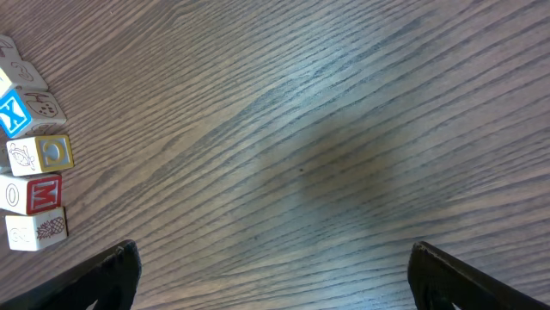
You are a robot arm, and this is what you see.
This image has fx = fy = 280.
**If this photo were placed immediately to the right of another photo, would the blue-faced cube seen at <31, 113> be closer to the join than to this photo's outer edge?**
yes

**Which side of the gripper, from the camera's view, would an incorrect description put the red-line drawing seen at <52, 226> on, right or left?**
right

